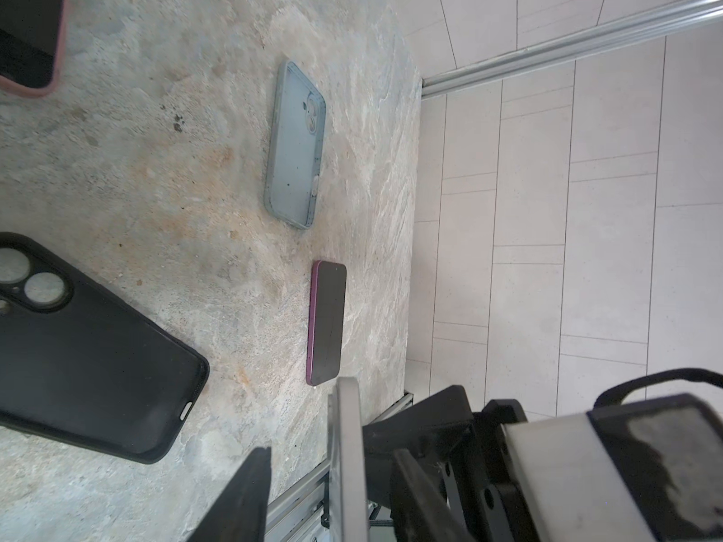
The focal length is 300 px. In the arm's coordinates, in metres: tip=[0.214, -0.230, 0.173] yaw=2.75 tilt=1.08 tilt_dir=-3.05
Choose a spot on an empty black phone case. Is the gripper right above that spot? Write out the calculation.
Empty black phone case: pixel (52, 347)
Where the gripper would land: (83, 376)
Offset right in the picture ≈ -0.014 m
Offset up in the picture ≈ 0.019 m
Picture right, in the arm's axes = (cos(yaw), sin(yaw)) = (cos(2.75), sin(2.75)) = (-0.924, 0.382)
Picture up, in the arm's axes = (-sin(yaw), cos(yaw)) = (-0.382, -0.924)
Move = offset right × picture right + offset up × picture up = -0.014 × (-0.924, 0.382) + 0.019 × (-0.382, -0.924) = (0.006, -0.023) m
Target = tip + move = (0.214, -0.230) + (0.006, -0.023) = (0.220, -0.253) m
Distance to move = √(0.006² + (-0.023)²) = 0.024 m
Lined up (within 0.02 m)? 0.024 ≥ 0.02, so no
